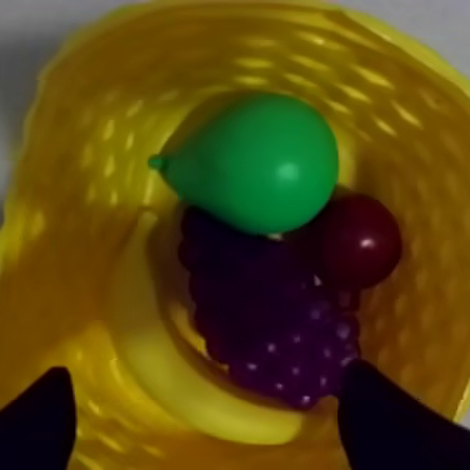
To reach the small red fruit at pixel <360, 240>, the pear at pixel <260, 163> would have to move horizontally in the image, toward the right.
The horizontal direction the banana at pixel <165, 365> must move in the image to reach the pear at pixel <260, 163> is right.
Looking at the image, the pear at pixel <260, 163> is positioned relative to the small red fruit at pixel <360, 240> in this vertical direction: up.
